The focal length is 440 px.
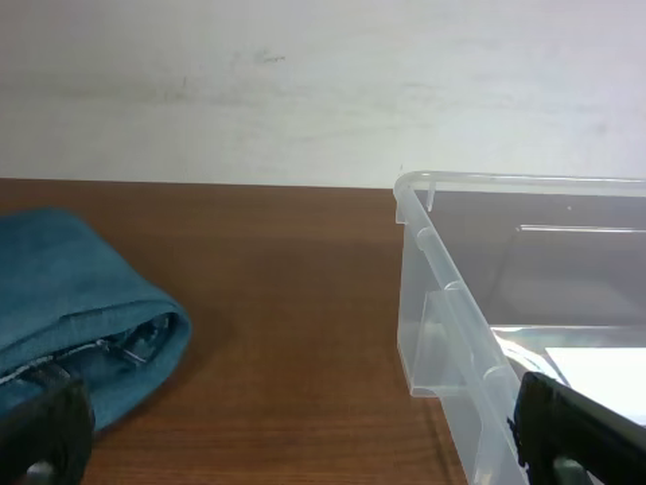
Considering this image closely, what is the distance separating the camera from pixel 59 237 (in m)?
0.372

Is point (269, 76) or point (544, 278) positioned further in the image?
point (269, 76)

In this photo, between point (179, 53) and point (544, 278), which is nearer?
point (544, 278)

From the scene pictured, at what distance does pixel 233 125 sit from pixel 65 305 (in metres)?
0.366

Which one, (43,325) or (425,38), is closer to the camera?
(43,325)

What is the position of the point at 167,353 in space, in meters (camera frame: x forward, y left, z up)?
(0.306, 0.110, -0.079)

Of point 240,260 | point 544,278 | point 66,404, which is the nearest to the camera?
point 66,404

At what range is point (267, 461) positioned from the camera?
0.267m

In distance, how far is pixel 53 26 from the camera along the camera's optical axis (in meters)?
0.519

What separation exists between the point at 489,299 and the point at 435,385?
100mm

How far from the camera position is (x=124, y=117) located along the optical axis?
576 mm

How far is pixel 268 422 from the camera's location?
29.1 centimetres

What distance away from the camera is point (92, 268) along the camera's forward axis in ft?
1.091

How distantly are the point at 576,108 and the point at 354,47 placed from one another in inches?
12.30

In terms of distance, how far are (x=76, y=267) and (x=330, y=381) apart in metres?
0.215

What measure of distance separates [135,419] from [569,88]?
0.628 metres

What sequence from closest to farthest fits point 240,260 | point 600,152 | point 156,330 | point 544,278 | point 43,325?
point 43,325 → point 156,330 → point 544,278 → point 240,260 → point 600,152

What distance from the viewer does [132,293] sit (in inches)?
12.22

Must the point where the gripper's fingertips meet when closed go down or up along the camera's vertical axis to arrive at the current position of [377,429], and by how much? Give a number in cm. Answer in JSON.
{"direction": "down", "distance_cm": 9.0}

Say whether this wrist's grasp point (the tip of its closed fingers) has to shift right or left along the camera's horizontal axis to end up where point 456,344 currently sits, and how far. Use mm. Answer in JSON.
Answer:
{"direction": "right", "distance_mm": 62}

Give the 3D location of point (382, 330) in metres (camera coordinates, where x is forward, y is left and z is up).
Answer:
(0.378, -0.051, -0.076)

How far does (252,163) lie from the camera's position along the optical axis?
61.5 cm

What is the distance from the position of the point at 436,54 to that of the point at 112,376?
1.672 feet

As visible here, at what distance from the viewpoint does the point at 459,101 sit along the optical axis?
0.585 m

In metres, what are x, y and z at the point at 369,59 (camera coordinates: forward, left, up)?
(0.554, -0.058, 0.230)

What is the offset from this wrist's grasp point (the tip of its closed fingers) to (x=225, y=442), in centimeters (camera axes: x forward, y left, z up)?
(18.1, 5.8, -9.4)

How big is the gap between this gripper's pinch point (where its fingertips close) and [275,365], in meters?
0.249
